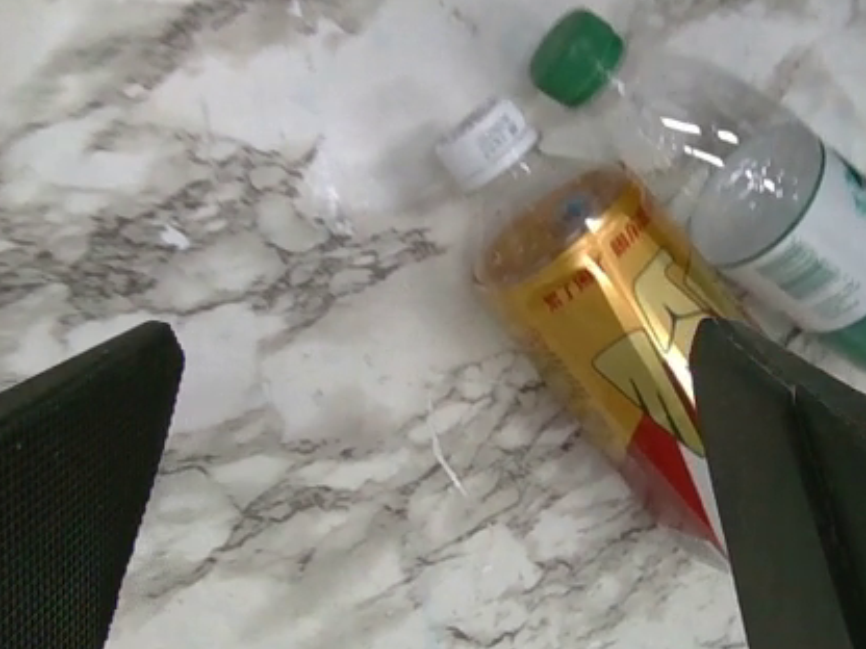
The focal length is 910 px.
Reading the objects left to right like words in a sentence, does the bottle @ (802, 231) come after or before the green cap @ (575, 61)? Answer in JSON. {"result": "after"}
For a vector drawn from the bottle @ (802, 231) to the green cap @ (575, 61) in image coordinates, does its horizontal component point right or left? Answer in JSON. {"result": "left"}
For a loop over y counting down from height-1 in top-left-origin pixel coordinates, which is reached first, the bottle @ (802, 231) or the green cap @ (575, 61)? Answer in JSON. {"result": "the bottle"}
